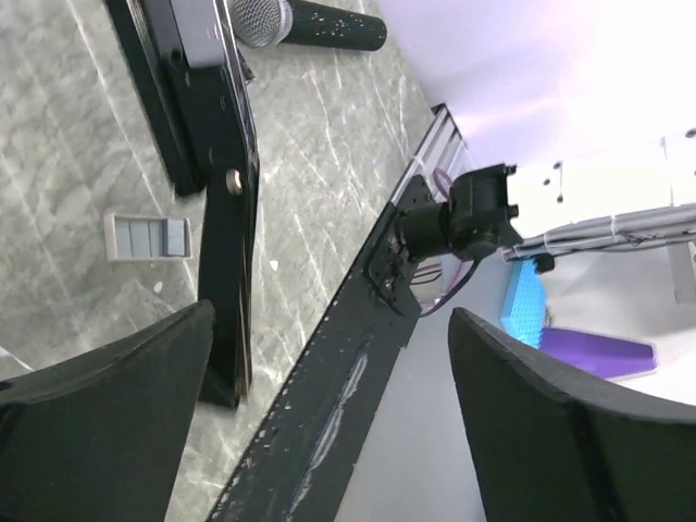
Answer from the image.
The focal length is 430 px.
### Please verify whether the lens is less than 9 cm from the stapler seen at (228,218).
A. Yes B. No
B

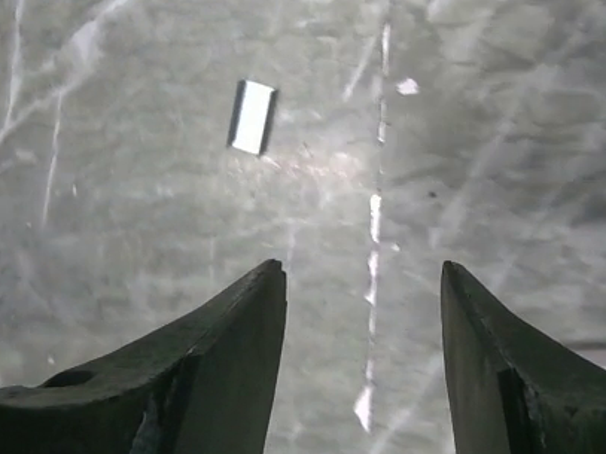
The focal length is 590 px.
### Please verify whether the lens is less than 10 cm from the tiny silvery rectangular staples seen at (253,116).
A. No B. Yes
A

